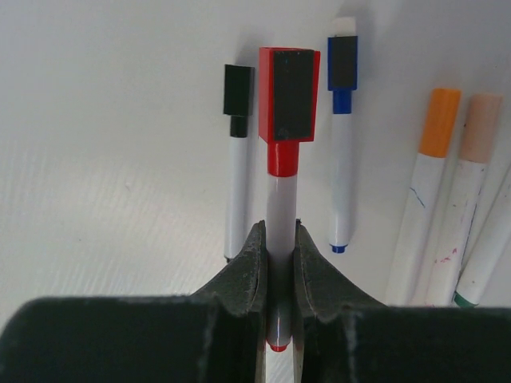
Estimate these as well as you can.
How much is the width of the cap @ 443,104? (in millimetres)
12

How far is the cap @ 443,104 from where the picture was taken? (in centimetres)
15.0

